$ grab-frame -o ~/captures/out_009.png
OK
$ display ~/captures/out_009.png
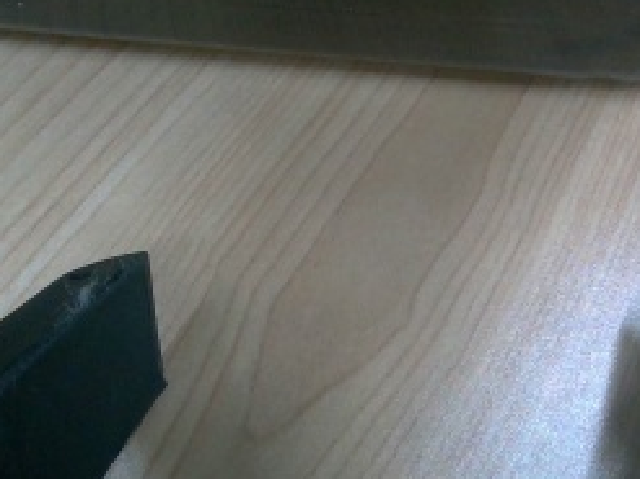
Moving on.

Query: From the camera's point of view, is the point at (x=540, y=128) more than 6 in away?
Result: No.
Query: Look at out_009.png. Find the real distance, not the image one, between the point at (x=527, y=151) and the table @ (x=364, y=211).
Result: 1.5 in.
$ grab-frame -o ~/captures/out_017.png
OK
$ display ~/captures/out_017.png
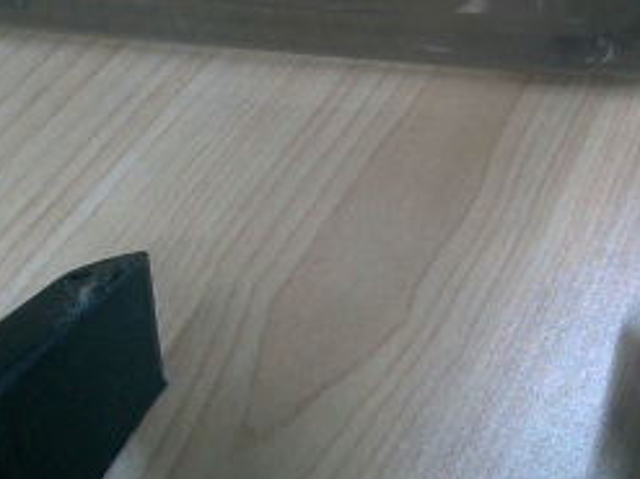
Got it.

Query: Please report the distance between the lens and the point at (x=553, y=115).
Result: 4.8 in.
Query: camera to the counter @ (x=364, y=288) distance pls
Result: 4.1 in.
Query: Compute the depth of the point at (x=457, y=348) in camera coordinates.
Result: 3.9 in.
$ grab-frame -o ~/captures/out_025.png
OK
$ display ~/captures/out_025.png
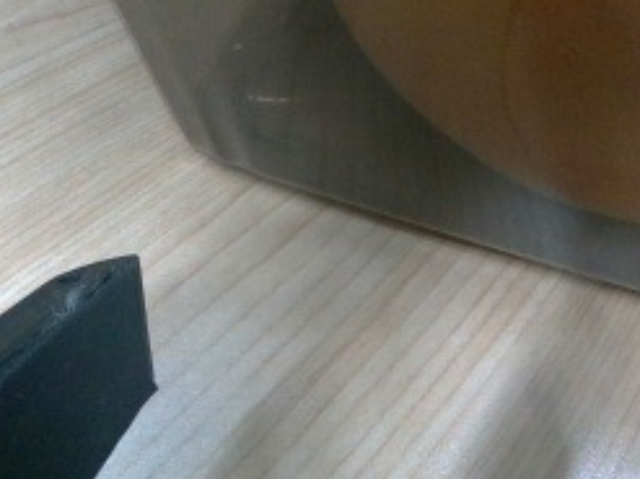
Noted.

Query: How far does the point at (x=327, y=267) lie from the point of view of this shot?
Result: 5.5 in.
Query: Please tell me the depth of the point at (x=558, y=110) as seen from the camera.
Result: 3.2 in.
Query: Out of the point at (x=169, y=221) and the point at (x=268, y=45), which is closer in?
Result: The point at (x=268, y=45).
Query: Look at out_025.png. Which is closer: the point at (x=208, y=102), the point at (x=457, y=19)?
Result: The point at (x=457, y=19).
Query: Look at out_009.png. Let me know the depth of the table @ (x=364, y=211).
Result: 4.5 in.
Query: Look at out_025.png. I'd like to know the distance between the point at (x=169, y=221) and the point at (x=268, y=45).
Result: 2.4 in.
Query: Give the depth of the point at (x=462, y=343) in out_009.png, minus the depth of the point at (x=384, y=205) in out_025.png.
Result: -1.6 in.
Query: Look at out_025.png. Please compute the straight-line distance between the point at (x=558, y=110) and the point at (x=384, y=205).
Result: 2.5 in.
